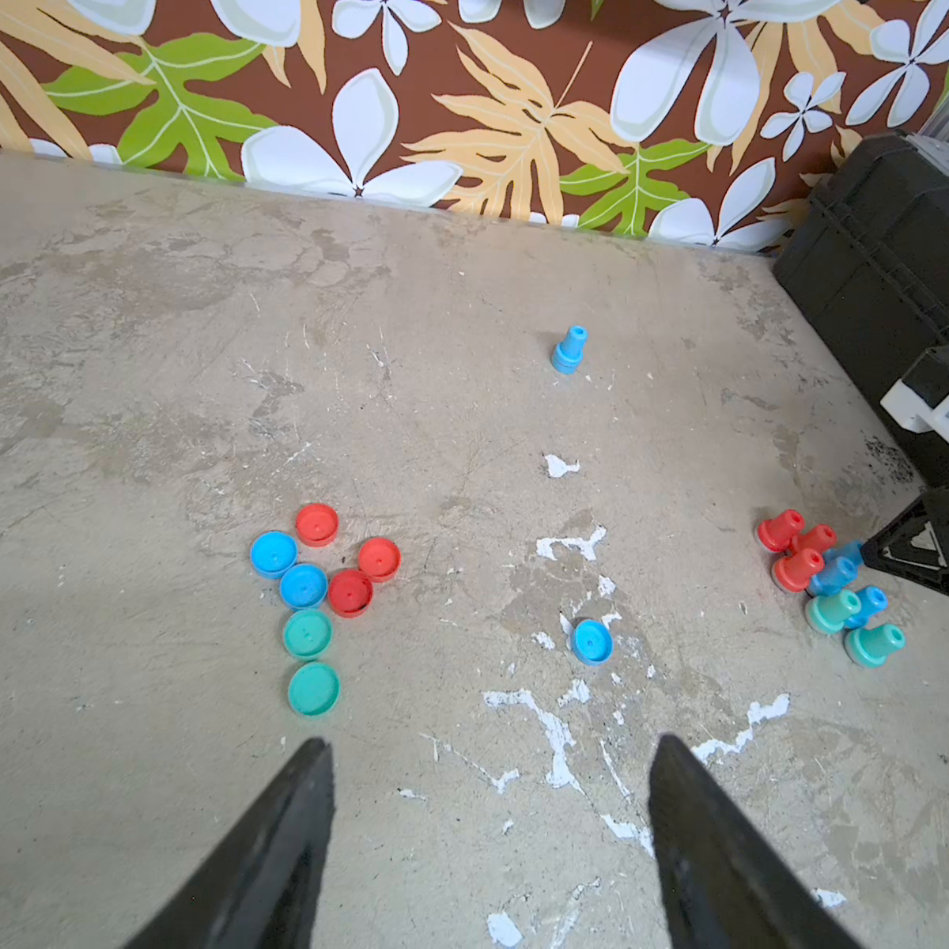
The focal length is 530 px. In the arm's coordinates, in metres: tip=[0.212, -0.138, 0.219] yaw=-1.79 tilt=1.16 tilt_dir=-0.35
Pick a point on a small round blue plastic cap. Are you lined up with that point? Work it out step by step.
Small round blue plastic cap: pixel (591, 637)
Going straight down, the gripper lands at: (373, 860)
Gap right in the picture ≈ 0.124 m
Gap up in the picture ≈ 0.115 m
Picture right, in the arm's axes = (cos(yaw), sin(yaw)) = (cos(-1.79), sin(-1.79)) = (-0.217, -0.976)
Picture up, in the arm's axes = (-sin(yaw), cos(yaw)) = (0.976, -0.217)
Move = gap right × picture right + gap up × picture up = 0.124 × (-0.217, -0.976) + 0.115 × (0.976, -0.217) = (0.085, -0.146) m
Target = tip + move = (0.212, -0.138) + (0.085, -0.146) = (0.297, -0.284) m
Length of the move = √(0.085² + (-0.146)²) = 0.169 m
Lined up (within 0.02 m)? 0.169 ≥ 0.02, so no
